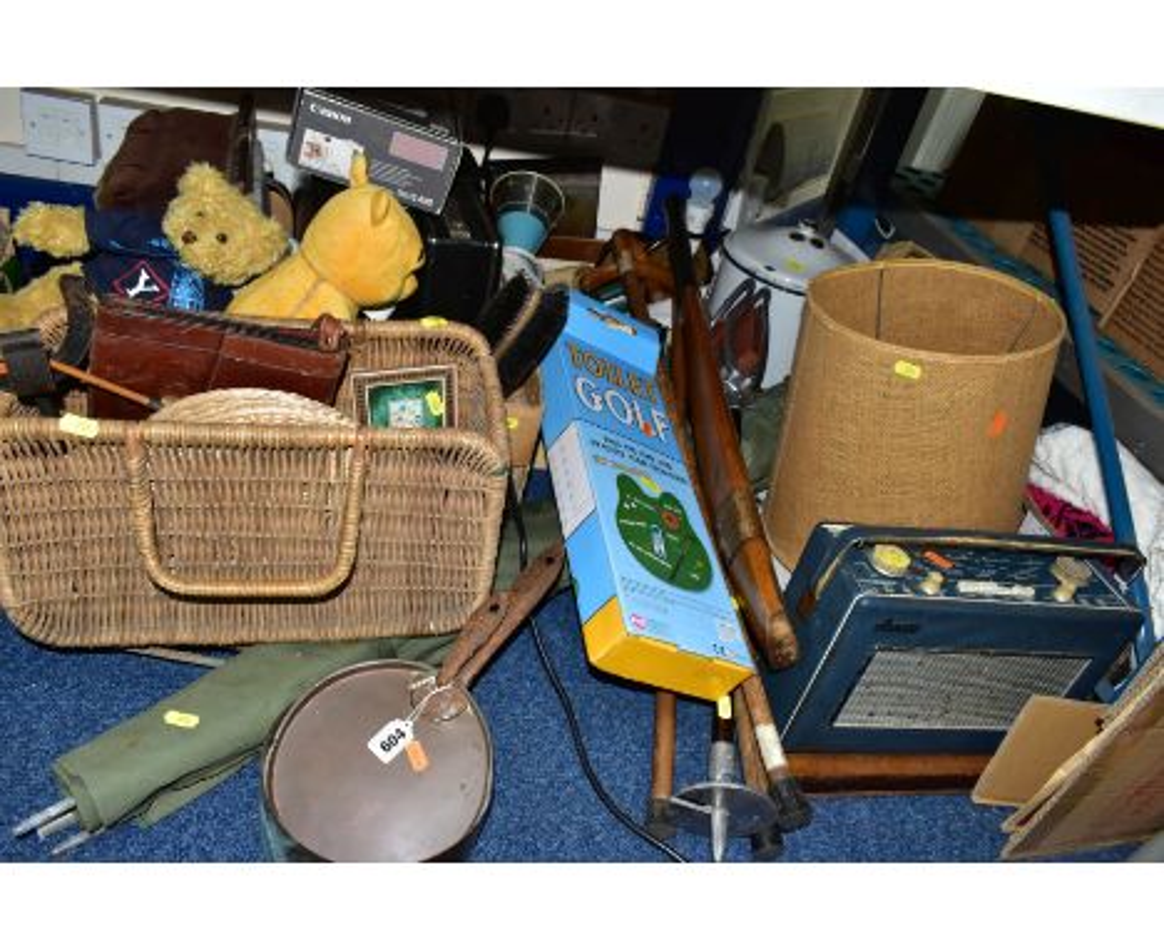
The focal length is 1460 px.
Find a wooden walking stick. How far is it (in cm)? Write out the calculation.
Position in the image: (722, 461)
Edge pixels: (667, 202), (772, 665)
Size in pixels = sqrt((772 - 667)**2 + (665 - 202)**2) = 475 px
Actual size ~ 56.3 cm
Distance from the camera = focal length * actual size / size in pixels = 1460 * 56.3 / 475 = 173.0 cm
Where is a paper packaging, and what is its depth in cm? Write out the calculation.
Position in the image: (632, 511)
Edge pixels: (573, 292), (692, 695)
Size in pixels = sqrt((692 - 573)**2 + (695 - 292)**2) = 420 px
Actual size ~ 47.2 cm
Distance from the camera = focal length * actual size / size in pixels = 1460 * 47.2 / 420 = 164.1 cm
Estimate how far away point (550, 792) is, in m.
1.64
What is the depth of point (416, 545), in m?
1.58
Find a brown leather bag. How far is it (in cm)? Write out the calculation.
Position in the image: (207, 356)
Edge pixels: (90, 354), (346, 356)
Size in pixels = sqrt((346 - 90)**2 + (356 - 354)**2) = 256 px
Actual size ~ 26.1 cm
Distance from the camera = focal length * actual size / size in pixels = 1460 * 26.1 / 256 = 148.9 cm
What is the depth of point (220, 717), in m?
1.53
